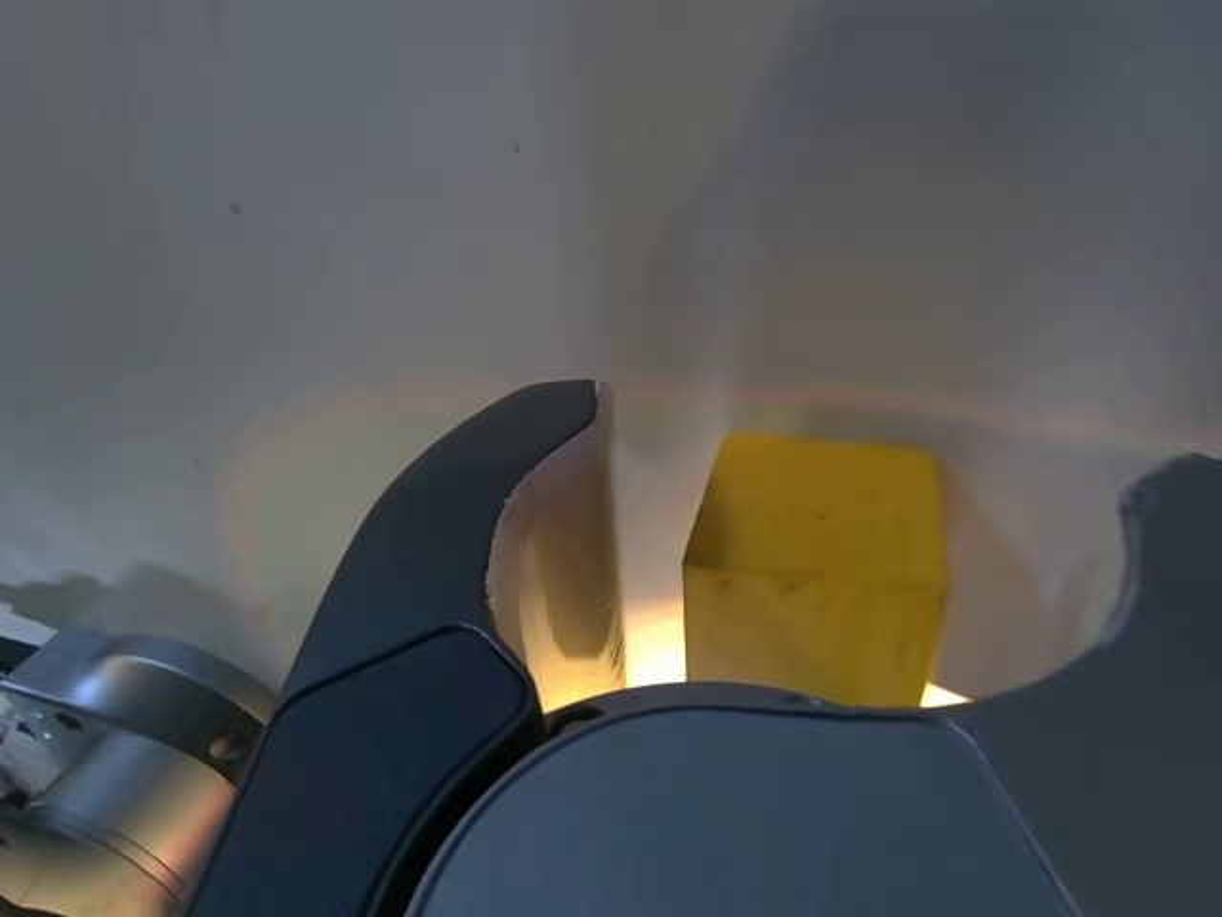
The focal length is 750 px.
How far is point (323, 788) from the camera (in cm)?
6.2
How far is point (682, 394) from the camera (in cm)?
14.8
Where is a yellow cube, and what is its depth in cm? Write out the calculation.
Location: (816, 549)
Endpoints: (686, 558), (943, 581)
Apparent size = √((943 - 686)² + (581 - 558)²) = 258 px
Actual size ≈ 3.8 cm
Depth = focal length × actual size / apparent size = 750 × 3.8 / 258 = 11.0 cm
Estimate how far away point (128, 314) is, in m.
0.18
